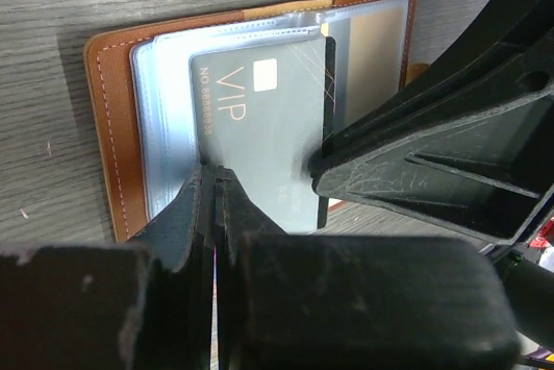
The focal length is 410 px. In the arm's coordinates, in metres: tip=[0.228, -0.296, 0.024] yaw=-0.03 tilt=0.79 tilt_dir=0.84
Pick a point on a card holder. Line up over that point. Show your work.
Card holder: at (106, 50)
Where the gripper would land: (196, 165)
Gap right in the image: about -0.034 m
Gap up in the image: about 0.048 m
Image right, in the arm's axes = (cos(yaw), sin(yaw)) = (cos(-0.03), sin(-0.03)) = (1.000, -0.030)
Image up, in the arm's axes = (-sin(yaw), cos(yaw)) = (0.030, 1.000)
Move = gap right * image right + gap up * image up = -0.034 * (1.000, -0.030) + 0.048 * (0.030, 1.000) = (-0.033, 0.049) m
Target = tip + move = (0.228, -0.296) + (-0.033, 0.049) = (0.195, -0.247) m
Length of the move = sqrt((-0.033)^2 + 0.049^2) = 0.059 m
Lined up already (within 0.02 m)? 0.059 >= 0.02, so no
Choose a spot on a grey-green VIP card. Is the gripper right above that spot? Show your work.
Grey-green VIP card: at (263, 98)
Where the gripper would land: (196, 165)
Gap right in the image: about 0.019 m
Gap up in the image: about 0.028 m
Image right, in the arm's axes = (cos(yaw), sin(yaw)) = (cos(-0.03), sin(-0.03)) = (1.000, -0.030)
Image up, in the arm's axes = (-sin(yaw), cos(yaw)) = (0.030, 1.000)
Move = gap right * image right + gap up * image up = 0.019 * (1.000, -0.030) + 0.028 * (0.030, 1.000) = (0.020, 0.027) m
Target = tip + move = (0.228, -0.296) + (0.020, 0.027) = (0.248, -0.269) m
Length of the move = sqrt(0.020^2 + 0.027^2) = 0.034 m
Lined up (within 0.02 m)? 0.034 >= 0.02, so no
